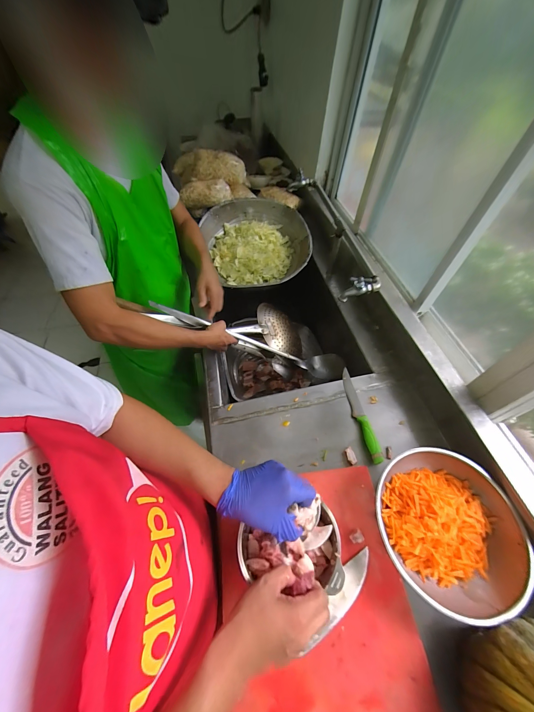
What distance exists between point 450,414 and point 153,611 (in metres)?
0.722

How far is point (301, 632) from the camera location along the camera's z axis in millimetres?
327

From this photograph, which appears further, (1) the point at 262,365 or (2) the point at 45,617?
(1) the point at 262,365

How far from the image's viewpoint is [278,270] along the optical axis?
121.3 centimetres

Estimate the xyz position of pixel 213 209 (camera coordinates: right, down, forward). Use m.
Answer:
(-0.237, -0.646, 1.162)

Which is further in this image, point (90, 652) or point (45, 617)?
point (45, 617)

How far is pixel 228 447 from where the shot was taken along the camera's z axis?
0.666 metres

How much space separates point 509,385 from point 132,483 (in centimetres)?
72.7

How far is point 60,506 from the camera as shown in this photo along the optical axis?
8.03 inches

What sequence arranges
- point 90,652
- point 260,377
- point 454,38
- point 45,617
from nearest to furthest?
point 90,652, point 45,617, point 454,38, point 260,377

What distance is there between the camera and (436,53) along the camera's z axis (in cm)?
65.5

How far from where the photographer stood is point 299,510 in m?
0.418

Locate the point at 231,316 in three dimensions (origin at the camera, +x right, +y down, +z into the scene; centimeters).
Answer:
(-19.2, -21.5, 141.8)

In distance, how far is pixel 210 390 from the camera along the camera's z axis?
0.761 metres

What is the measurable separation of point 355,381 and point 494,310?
994mm

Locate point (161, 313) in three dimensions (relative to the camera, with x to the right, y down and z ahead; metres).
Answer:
(-0.283, -0.114, 0.708)

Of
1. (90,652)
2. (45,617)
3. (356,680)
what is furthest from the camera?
(356,680)

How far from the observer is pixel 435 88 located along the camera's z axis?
0.728 metres

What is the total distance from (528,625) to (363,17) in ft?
5.249

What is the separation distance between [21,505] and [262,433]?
54.1 cm

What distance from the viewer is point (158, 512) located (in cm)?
32.3

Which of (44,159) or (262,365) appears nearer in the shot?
(44,159)

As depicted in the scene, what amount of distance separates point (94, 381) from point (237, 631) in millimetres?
369
